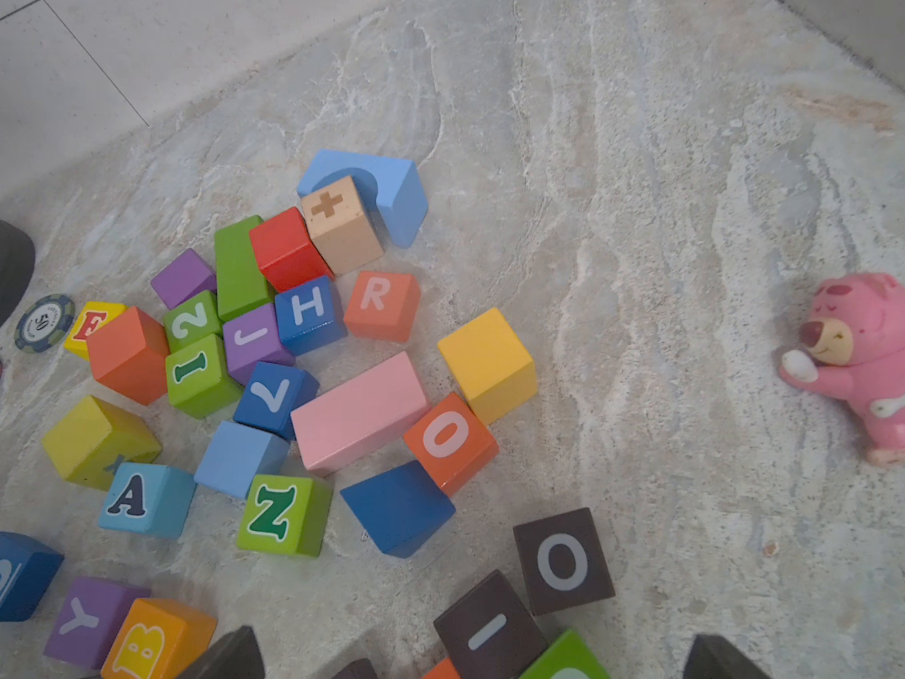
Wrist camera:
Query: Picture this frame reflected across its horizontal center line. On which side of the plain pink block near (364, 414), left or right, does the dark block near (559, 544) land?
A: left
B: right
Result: B
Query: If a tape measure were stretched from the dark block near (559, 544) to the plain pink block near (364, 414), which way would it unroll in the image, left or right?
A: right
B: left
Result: B
